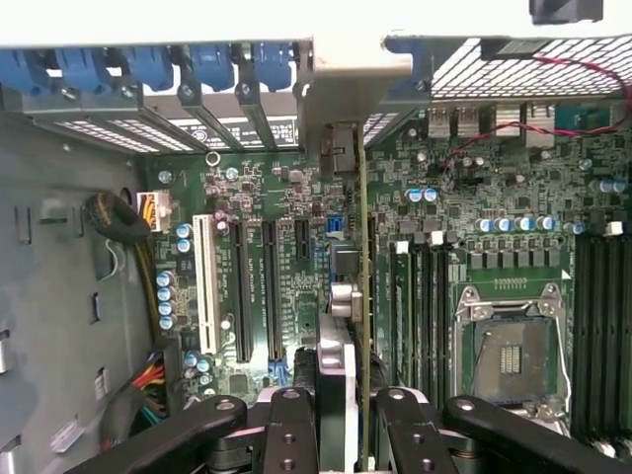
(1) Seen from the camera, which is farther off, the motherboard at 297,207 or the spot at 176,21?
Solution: motherboard at 297,207
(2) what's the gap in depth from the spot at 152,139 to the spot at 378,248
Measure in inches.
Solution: 2.3
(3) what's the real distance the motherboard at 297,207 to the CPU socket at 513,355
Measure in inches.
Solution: 6.9
